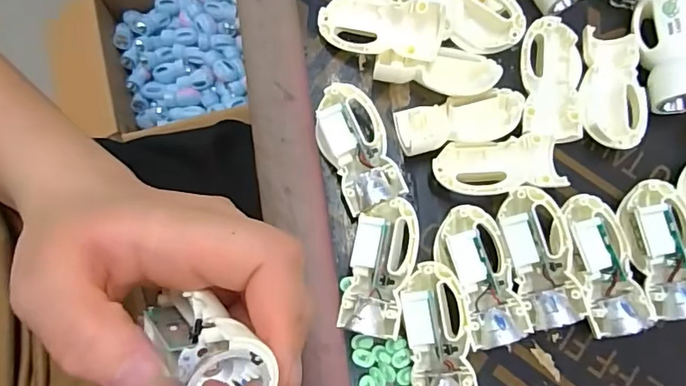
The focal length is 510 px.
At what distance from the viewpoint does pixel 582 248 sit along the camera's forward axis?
242mm

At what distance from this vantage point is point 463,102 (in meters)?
0.271

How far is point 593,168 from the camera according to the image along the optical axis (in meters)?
0.274

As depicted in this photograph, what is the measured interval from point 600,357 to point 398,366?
0.101 m

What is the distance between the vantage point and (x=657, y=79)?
26.9cm

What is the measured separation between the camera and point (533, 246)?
241 mm

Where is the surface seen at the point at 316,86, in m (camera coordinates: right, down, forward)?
(-0.015, -0.059, 0.282)

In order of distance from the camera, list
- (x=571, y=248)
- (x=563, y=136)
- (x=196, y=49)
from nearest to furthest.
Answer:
(x=571, y=248) → (x=563, y=136) → (x=196, y=49)

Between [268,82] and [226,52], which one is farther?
[226,52]

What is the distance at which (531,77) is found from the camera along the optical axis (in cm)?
27.0

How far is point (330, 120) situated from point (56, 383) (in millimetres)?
211

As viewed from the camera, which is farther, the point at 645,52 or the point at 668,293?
the point at 645,52

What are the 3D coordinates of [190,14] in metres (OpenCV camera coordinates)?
(-0.286, -0.334, 0.953)

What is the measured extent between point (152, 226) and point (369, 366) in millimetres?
138

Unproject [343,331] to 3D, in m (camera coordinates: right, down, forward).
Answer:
(0.000, 0.068, 0.249)

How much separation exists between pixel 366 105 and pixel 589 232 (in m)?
0.125

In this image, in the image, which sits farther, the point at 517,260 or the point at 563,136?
the point at 563,136

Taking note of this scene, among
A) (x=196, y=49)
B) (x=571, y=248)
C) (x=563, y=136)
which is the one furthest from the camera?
(x=196, y=49)

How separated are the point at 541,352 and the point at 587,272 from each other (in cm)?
4.7

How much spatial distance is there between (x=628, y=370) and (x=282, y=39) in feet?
0.808

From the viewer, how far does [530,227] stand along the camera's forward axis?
9.48 inches

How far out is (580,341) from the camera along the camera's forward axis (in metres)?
0.254

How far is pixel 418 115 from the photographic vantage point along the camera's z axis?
27.1cm
